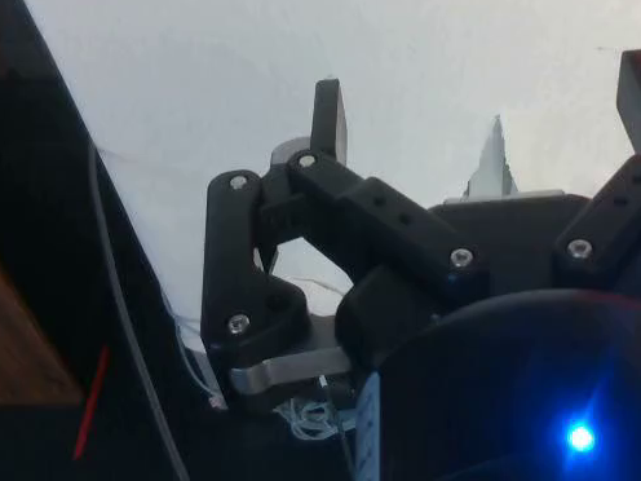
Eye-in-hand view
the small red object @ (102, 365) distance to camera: 136 cm.
